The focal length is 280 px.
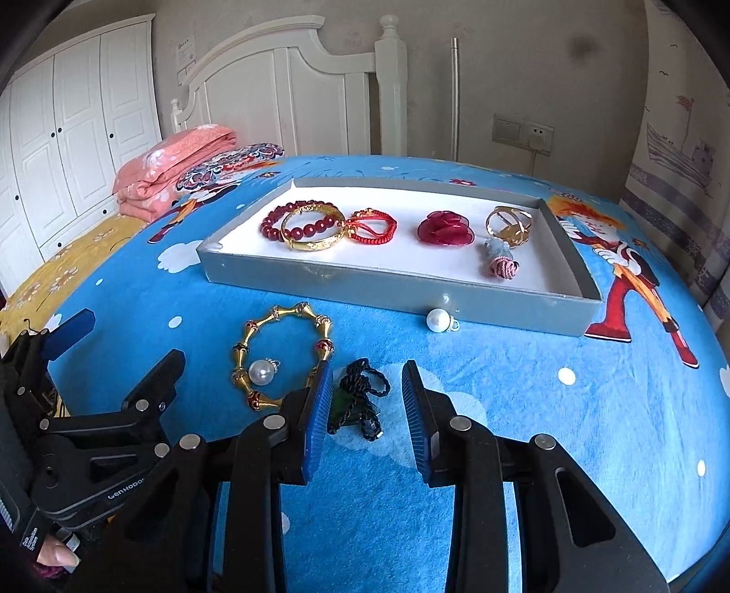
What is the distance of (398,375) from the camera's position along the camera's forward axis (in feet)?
0.467

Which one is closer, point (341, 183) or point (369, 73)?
point (341, 183)

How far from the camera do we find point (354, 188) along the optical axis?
0.300 meters

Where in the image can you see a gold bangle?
(315,242)

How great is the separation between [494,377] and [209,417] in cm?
15.4

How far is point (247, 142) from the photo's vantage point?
104.0 cm

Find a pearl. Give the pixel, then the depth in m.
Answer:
(261, 373), 0.136 m

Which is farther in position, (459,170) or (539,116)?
(539,116)

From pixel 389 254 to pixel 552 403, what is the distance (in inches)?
6.29

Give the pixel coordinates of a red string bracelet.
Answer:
[372,228]

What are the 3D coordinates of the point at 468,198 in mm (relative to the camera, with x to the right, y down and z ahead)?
(107, -109, 270)

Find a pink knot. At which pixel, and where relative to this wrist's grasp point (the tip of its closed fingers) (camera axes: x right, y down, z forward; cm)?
(502, 260), offset (9.5, -6.5, 5.3)

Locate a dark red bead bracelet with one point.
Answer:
[274, 224]

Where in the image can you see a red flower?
(445,228)

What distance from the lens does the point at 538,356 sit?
0.466 feet

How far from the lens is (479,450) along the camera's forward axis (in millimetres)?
58

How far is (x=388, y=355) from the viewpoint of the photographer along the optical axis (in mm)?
152

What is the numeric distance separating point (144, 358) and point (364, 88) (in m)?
0.891

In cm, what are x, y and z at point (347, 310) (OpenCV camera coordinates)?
(-1.2, 0.6, 17.9)

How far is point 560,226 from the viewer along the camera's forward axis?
199mm

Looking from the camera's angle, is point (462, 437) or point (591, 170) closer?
point (462, 437)

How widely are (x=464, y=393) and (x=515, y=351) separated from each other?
0.045m

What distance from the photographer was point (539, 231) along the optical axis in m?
0.238
